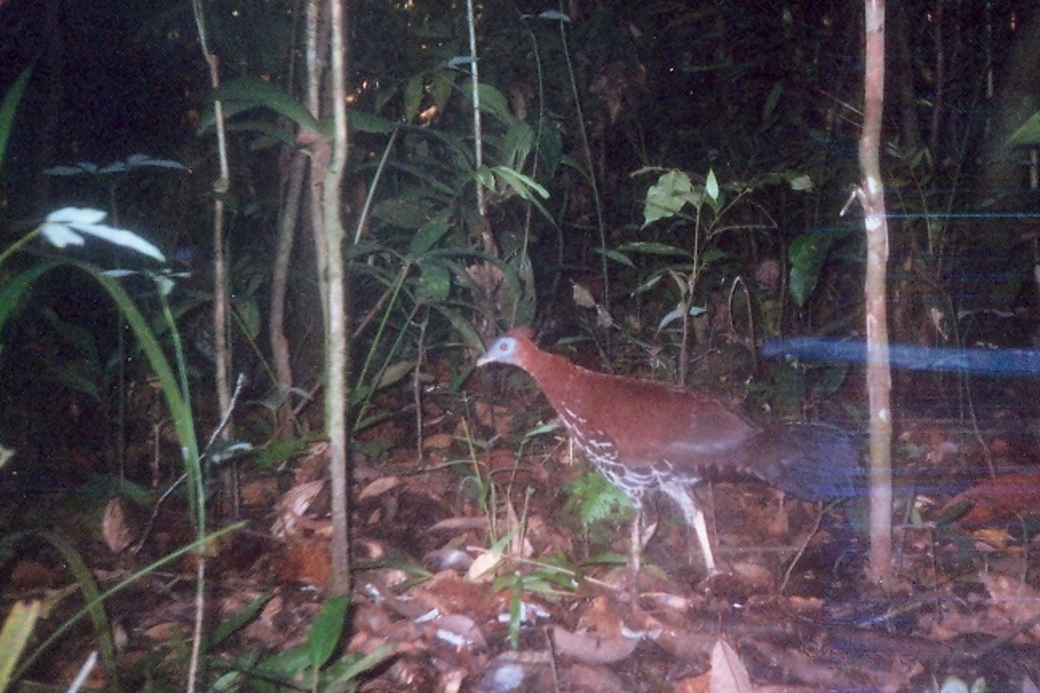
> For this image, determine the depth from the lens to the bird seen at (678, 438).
1.49 m
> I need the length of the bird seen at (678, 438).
0.55 m
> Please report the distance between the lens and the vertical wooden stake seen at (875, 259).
1.47 m
